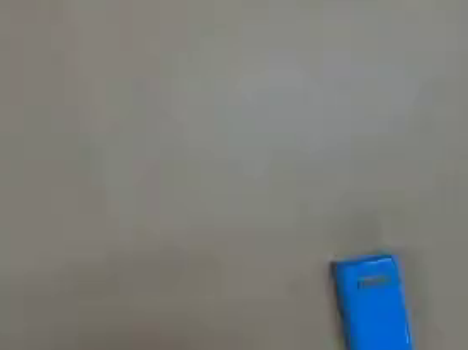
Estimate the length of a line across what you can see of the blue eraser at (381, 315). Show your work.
True size ~ 5.6 cm
Edge pixels: (343, 323), (405, 311)
Apparent size = sqrt((405 - 343)**2 + (323 - 311)**2) = 63 px
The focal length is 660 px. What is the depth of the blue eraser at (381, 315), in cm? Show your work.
Distance = focal length * true size / apparent size = 660 * 5.6 / 63 = 58.7 cm
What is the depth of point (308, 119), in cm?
61.6
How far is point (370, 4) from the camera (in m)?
0.618
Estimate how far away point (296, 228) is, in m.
0.616
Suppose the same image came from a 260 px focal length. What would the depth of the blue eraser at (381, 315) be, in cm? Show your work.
Distance = focal length * true size / apparent size = 260 * 5.6 / 63 = 23.1 cm
